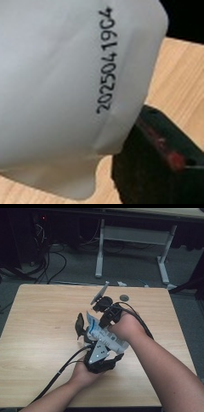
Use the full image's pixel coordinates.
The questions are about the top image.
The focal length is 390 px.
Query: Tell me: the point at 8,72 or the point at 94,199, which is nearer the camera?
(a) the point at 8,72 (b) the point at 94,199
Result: a
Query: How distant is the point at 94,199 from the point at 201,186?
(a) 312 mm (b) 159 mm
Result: b
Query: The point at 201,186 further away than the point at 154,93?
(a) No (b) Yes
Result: a
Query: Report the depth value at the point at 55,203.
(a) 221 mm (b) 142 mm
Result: a
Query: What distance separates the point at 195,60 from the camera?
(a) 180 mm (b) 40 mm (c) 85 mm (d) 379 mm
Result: d
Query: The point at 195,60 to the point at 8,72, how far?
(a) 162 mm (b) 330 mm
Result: b
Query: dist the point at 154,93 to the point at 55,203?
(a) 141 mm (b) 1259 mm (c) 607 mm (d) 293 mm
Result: a
